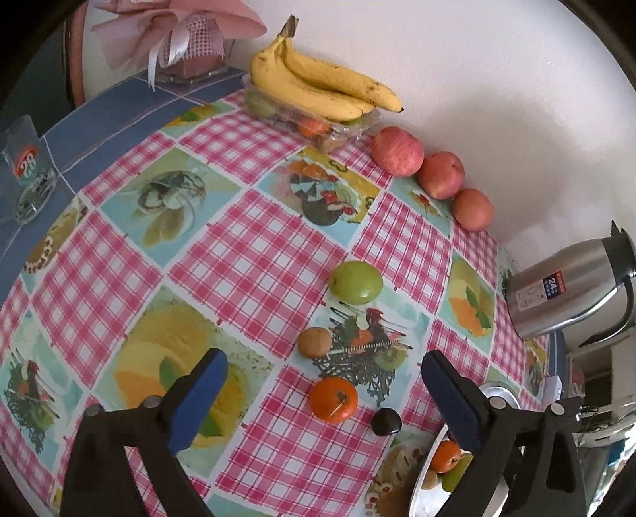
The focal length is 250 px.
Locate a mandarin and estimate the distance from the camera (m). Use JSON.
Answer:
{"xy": [334, 399], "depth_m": 0.161}

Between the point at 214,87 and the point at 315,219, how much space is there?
32.7 centimetres

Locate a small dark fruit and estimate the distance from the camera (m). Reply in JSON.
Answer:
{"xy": [385, 421], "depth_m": 0.178}

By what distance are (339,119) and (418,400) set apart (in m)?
0.34

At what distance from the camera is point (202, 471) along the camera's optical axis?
12.8 centimetres

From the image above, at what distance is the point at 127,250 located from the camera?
168 millimetres

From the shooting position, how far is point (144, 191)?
0.629 feet

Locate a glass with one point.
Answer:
(28, 175)

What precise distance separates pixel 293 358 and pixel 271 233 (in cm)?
11.7

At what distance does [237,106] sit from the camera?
287mm

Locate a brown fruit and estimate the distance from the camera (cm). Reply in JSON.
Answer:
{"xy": [314, 341], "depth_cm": 18.2}

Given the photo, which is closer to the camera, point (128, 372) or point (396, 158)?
point (128, 372)

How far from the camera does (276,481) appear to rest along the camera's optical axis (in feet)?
0.48

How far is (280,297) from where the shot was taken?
0.682ft

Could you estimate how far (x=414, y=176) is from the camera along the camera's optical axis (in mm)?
363

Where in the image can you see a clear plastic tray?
(357, 131)

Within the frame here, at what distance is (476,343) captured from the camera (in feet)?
0.89

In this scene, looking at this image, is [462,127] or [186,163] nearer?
[186,163]

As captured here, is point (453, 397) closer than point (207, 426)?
Yes

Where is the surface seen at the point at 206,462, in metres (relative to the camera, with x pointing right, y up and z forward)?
(-0.090, -0.141, 0.133)

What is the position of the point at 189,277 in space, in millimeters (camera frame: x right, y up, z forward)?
(-111, 2, 184)

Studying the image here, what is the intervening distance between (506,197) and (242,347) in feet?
1.53
